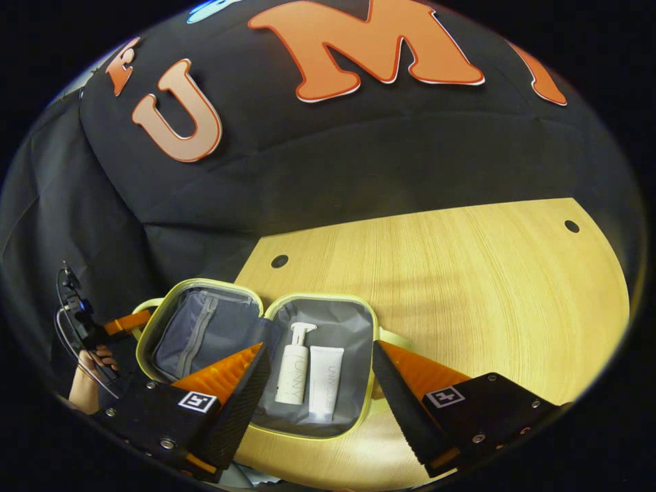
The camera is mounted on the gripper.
In this image, which is closer: the wooden counter at pixel (456,273) or the white pump bottle at pixel (292,362)?
Answer:
The white pump bottle.
Report the depth value at the white tube at pixel (324,381).
Answer:
29.3 centimetres.
In this photo, does point (295,209) lie less than 100 centimetres from the point the shot was taken from? (yes/no)
Answer:
Yes.
